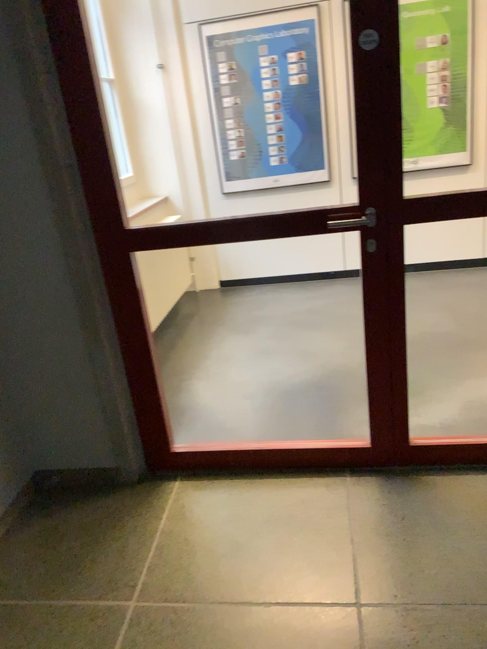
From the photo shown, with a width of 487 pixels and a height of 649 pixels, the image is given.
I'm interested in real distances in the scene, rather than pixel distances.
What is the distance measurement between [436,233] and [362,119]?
3.04 metres

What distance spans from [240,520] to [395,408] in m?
0.74

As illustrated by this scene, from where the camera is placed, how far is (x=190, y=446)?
2.50 metres

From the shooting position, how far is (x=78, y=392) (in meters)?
2.26

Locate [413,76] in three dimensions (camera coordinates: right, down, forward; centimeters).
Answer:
(129, -182, 407)

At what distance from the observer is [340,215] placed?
6.18 feet

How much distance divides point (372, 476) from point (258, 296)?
250 centimetres

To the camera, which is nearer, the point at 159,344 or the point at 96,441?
the point at 96,441

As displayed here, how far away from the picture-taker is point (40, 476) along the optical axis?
241cm

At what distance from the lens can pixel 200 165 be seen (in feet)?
14.9

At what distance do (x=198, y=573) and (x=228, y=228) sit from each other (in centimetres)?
119

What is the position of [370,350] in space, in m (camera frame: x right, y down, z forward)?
(0.48, 0.12, 2.04)

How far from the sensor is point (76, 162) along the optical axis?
1926 mm

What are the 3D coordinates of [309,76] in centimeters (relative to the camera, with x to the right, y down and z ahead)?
(52, -187, 418)

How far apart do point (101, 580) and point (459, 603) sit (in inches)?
45.6

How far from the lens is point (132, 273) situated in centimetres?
212

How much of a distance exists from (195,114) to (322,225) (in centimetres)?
290

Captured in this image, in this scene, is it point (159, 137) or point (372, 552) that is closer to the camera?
point (372, 552)

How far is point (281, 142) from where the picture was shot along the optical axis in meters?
4.39

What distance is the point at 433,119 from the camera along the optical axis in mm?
4148

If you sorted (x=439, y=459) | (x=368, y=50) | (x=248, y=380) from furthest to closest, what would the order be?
1. (x=248, y=380)
2. (x=439, y=459)
3. (x=368, y=50)

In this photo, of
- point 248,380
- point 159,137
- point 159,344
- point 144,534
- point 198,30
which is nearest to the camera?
point 144,534
